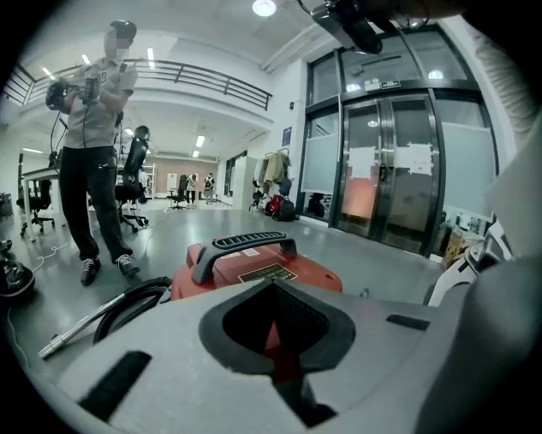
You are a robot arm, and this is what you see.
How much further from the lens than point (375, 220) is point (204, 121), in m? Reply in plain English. 1.33 m more distance.
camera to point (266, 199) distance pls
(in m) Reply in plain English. Around 3.15 m.
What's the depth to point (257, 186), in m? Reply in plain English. Looks like 3.35 m.
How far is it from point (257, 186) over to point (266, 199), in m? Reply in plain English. Roughly 0.50 m.
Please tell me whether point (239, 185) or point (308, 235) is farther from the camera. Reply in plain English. It's point (239, 185).
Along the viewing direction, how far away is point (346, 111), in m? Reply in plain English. I'd say 1.91 m.
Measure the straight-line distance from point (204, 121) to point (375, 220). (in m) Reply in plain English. It's about 4.96 m.
